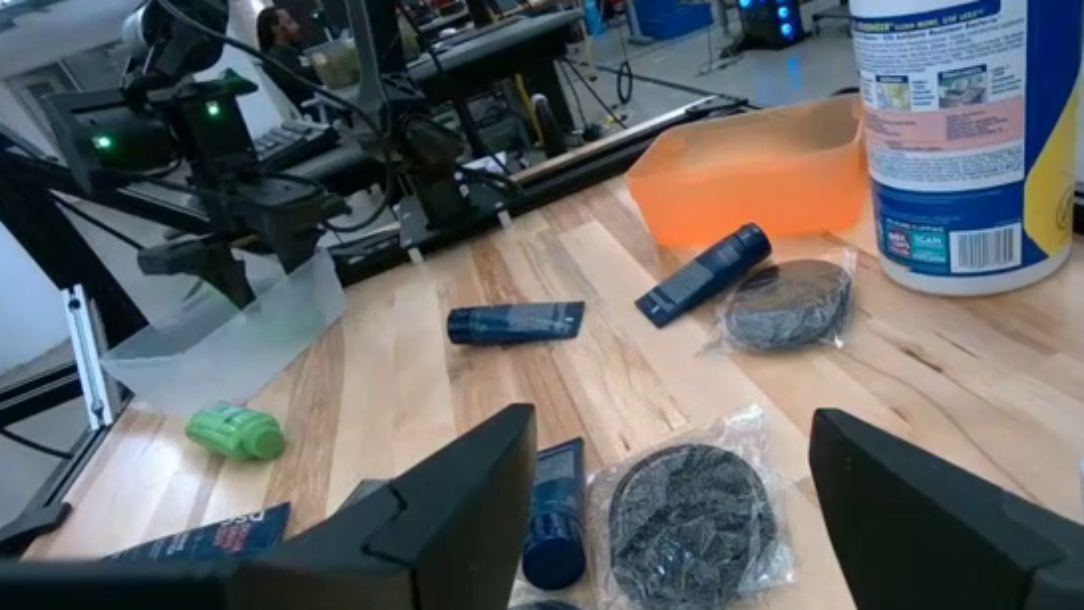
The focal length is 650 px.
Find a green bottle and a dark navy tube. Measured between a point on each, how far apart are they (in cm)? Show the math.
Green bottle: pixel (235, 430), depth ≈ 46.0 cm
Dark navy tube: pixel (742, 249), depth ≈ 46.4 cm
Offset across the image ≈ 38.5 cm
Depth offset = 46.4 - 46.0 = 0.4 cm
Distance = sqrt(offset across the image^2 + depth offset^2) = sqrt(38.5^2 + 0.4^2) = 38.5 cm
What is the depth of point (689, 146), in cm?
60.0
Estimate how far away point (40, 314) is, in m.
3.245
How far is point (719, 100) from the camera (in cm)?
83.5
